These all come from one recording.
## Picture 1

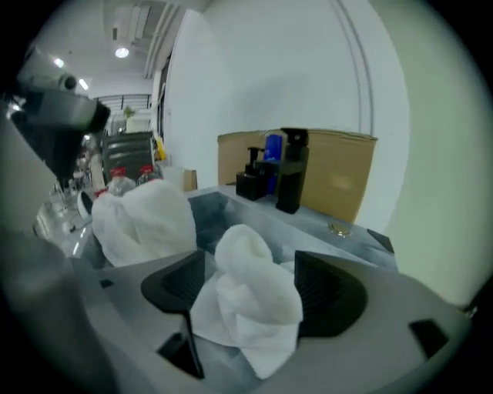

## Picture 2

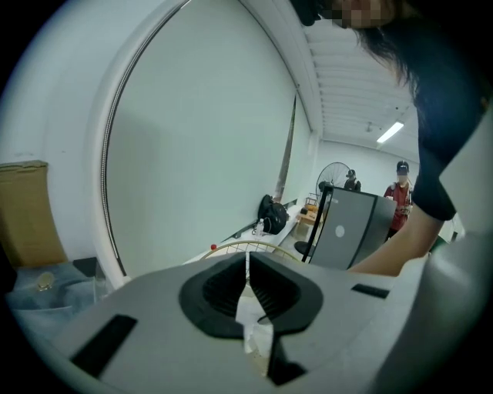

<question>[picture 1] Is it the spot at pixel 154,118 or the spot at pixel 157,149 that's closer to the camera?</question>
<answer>Going with the spot at pixel 157,149.</answer>
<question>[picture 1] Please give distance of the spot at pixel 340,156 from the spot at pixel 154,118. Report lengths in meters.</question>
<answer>5.750 m</answer>
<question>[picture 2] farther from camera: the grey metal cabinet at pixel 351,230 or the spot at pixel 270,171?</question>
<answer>I think the spot at pixel 270,171.</answer>
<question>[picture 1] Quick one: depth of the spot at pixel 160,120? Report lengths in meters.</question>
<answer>Close to 3.035 m.</answer>
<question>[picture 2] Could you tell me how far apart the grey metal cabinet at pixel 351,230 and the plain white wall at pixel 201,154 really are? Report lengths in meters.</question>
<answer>Estimated: 0.968 m.</answer>
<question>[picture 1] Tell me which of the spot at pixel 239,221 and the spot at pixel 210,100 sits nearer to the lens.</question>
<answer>The spot at pixel 239,221 sits closer.</answer>
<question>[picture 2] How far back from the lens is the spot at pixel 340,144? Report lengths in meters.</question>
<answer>2.922 m from the camera.</answer>
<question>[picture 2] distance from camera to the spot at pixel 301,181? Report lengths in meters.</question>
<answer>Its depth is about 2.959 m.</answer>
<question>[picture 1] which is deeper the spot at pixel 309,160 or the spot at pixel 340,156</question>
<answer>The spot at pixel 309,160 is further away.</answer>
